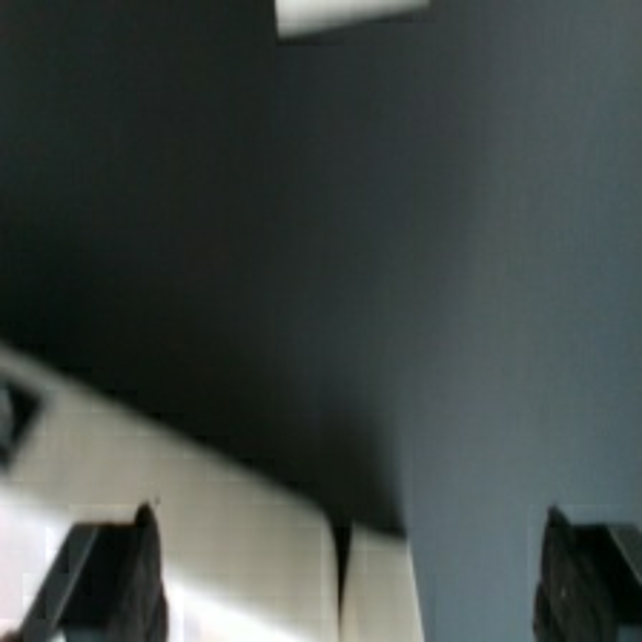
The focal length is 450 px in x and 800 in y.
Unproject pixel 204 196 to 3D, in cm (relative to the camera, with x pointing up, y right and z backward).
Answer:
(2.0, -3.5, -13.2)

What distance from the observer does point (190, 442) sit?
151mm

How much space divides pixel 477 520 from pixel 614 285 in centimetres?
6.1

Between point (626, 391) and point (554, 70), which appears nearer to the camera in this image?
point (554, 70)

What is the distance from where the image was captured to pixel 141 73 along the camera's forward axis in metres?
0.124

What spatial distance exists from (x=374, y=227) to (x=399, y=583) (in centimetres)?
6.7

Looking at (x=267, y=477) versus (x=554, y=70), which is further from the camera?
(x=267, y=477)

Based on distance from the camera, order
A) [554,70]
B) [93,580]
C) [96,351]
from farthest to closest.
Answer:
[96,351] → [554,70] → [93,580]

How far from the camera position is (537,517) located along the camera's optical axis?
0.517 ft

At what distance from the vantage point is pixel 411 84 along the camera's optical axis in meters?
0.124

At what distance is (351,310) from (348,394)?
17 millimetres

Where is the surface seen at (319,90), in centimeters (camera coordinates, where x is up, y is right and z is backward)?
(3.5, -0.2, -12.5)

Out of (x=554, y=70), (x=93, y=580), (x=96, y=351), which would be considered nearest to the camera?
(x=93, y=580)

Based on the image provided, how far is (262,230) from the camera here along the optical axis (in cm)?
13.4

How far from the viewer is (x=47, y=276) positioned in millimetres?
137

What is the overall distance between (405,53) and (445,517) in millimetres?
89

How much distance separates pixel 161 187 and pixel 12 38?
0.142 ft

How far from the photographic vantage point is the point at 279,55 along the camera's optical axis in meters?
0.122

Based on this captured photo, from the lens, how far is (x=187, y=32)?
0.398ft

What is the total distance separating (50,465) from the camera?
4.78 inches

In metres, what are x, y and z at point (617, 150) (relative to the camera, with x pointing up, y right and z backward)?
(0.026, 0.082, -0.128)

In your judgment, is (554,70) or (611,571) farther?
(554,70)
